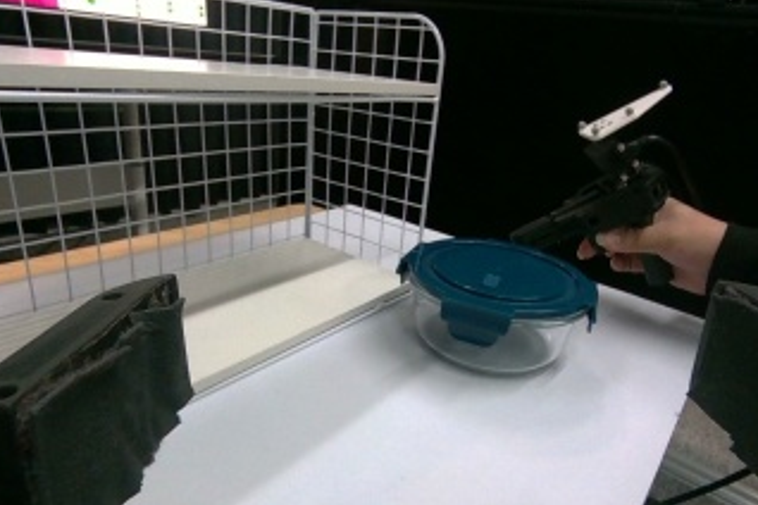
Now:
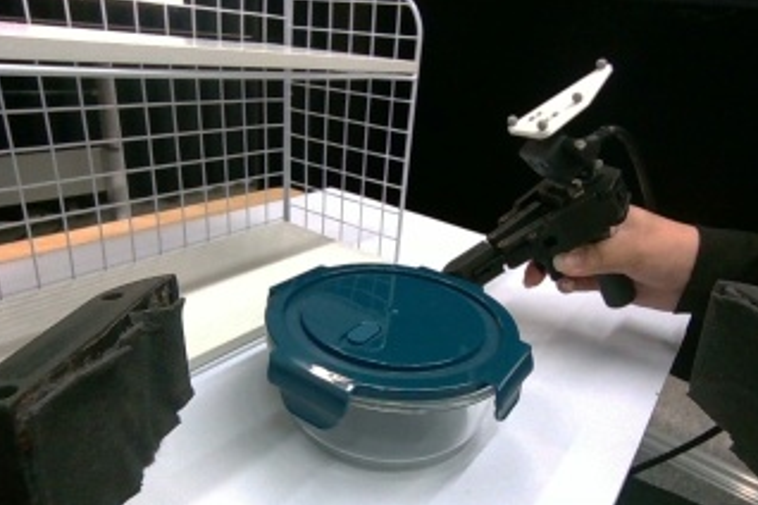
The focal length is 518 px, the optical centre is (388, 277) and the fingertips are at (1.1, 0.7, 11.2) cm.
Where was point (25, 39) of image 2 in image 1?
[67, 68]
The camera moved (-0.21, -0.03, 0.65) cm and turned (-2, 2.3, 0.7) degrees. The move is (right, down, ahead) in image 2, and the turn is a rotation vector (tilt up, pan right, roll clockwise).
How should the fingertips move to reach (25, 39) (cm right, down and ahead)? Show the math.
Match in image 1: (67, 68)
Lens distortion: small
Without the rotation = (67, 68) rotated by (2, -2.3, -0.7) degrees = (30, 45)
Disparity in y = 45 - 39 = 6 px, too small to triangulate
Estimated depth ~ 20.5 cm
Right of the camera ~ -14.6 cm
Down from the camera ~ -9.6 cm
From the fingertips = (right, down, depth) - fingertips = (-14.6, -9.6, 20.5) - (1.1, 0.7, 11.2) = (-15.7, -10.3, 9.3) cm
Between the fingers? no
